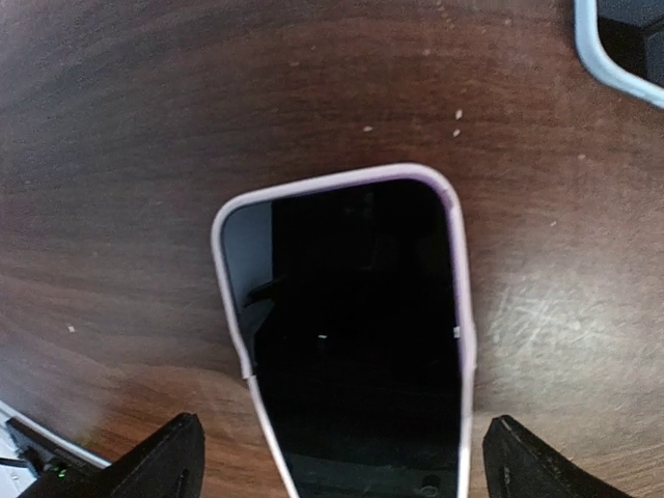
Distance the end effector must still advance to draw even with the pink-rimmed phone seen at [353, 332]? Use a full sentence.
Projected onto the approach axis, the distance from the fingertips to the pink-rimmed phone seen at [353, 332] comes to 26 millimeters.
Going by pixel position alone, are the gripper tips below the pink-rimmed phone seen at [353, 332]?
Yes.
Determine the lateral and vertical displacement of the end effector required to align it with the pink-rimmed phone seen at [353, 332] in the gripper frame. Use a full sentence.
The alignment correction needed for the pink-rimmed phone seen at [353, 332] in the tool frame is 2 millimeters right and 21 millimeters up.
